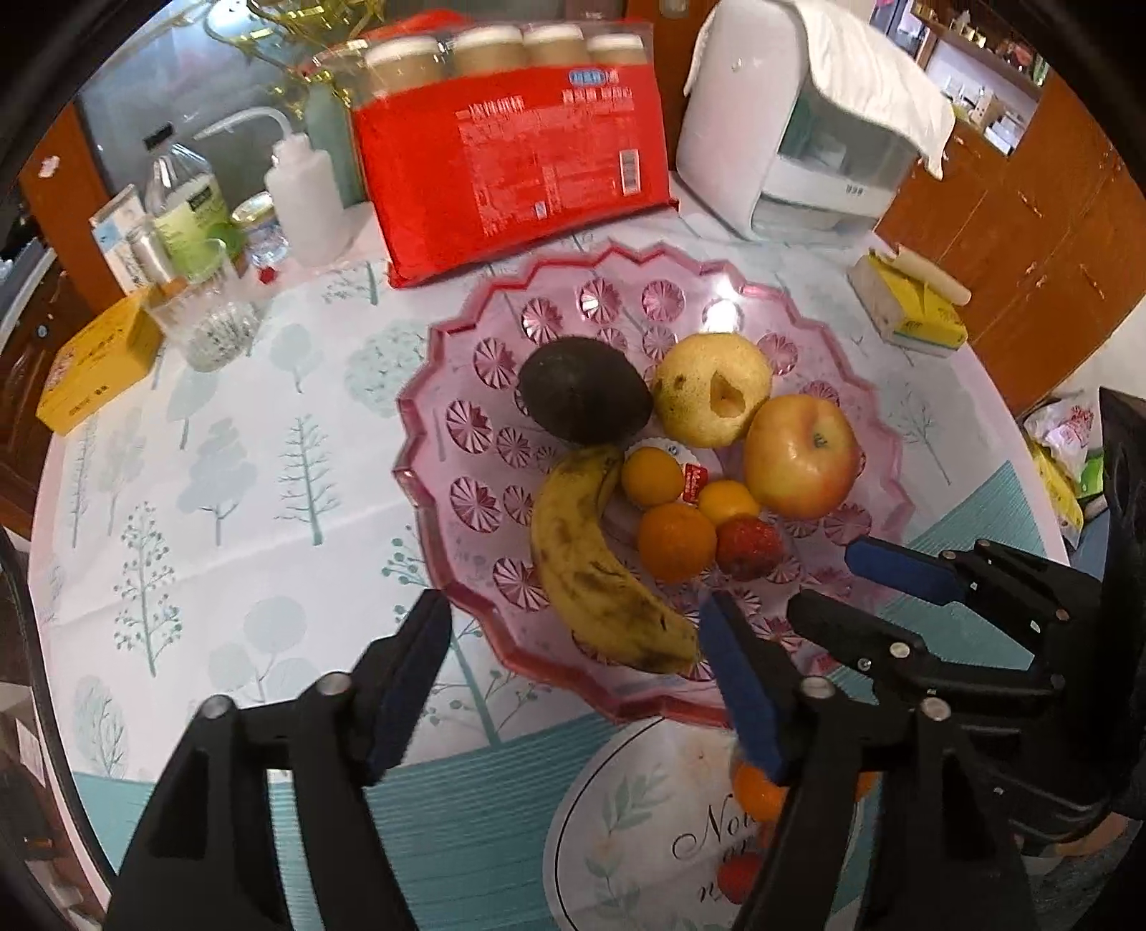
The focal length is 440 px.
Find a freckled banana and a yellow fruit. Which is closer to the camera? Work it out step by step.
Freckled banana: pixel (614, 615), depth ≈ 15.9 cm
Yellow fruit: pixel (650, 476), depth ≈ 22.9 cm
Depths: 15.9 < 22.9
Closer to the camera: freckled banana
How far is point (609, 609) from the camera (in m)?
0.160
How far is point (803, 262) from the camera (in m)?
0.394
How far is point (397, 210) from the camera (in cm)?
25.3
